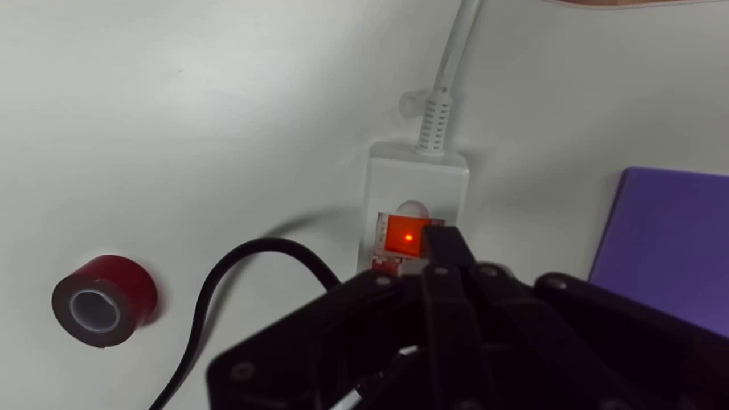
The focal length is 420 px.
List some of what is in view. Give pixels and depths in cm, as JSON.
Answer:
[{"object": "red tape roll", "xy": [105, 299], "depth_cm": 24.9}]

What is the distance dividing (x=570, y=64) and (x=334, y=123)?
126mm

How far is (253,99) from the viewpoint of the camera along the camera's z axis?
22.8 centimetres

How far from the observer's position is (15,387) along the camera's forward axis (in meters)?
0.306

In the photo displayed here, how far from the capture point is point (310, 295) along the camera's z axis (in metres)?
0.267

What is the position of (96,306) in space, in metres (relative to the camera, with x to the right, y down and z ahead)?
(-0.163, 0.060, 0.251)

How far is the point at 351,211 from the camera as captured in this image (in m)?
0.246

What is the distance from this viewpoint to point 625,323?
0.341 feet

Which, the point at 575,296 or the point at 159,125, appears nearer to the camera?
the point at 575,296

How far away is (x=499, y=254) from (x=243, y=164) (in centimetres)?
16.0

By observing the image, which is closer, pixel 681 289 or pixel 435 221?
pixel 435 221

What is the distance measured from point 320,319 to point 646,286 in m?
0.236

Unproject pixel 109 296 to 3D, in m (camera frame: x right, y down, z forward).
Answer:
(-0.152, 0.053, 0.246)

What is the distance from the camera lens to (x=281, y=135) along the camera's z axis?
233 millimetres

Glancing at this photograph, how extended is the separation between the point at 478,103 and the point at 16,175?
27.2cm

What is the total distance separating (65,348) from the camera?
11.46 inches

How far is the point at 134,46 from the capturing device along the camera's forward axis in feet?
0.727

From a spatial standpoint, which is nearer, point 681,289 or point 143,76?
point 143,76
